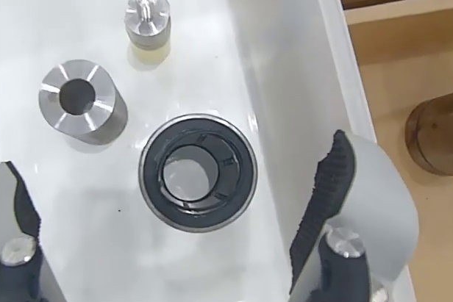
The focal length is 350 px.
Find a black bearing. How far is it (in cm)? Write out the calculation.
Location: (201, 217)
Opposite edges: (138, 173), (257, 173)
Apparent size = 257 - 138 = 119 px
True size ~ 5.0 cm
Distance = focal length * true size / apparent size = 350 * 5.0 / 119 = 14.7 cm
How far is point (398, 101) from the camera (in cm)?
23.0
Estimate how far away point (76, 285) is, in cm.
21.5
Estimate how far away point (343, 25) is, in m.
0.129
